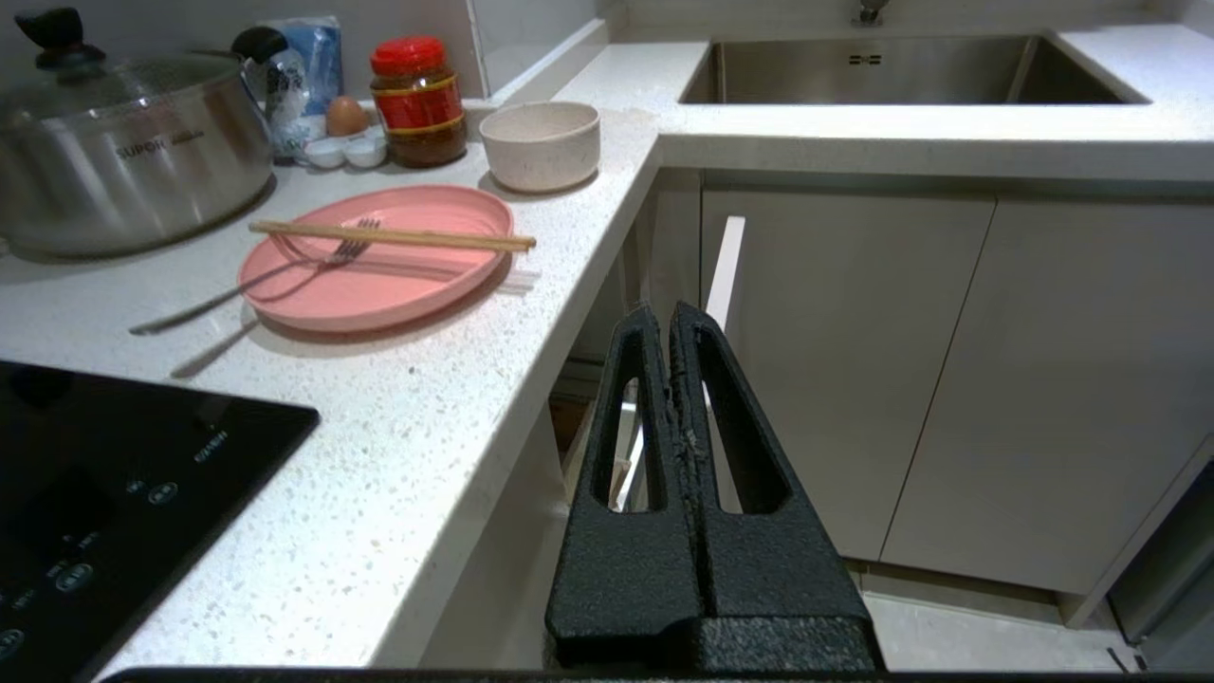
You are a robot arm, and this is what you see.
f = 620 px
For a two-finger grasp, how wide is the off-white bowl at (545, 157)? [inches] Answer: Best guess: 4.2 in.
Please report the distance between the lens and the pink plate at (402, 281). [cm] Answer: The camera is 46.0 cm from the pink plate at (402, 281).
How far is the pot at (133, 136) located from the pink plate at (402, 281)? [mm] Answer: About 267 mm apart.
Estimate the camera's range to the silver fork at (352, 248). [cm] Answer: It's roughly 50.1 cm from the lens.
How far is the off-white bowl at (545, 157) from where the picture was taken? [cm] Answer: The camera is 55.8 cm from the off-white bowl at (545, 157).
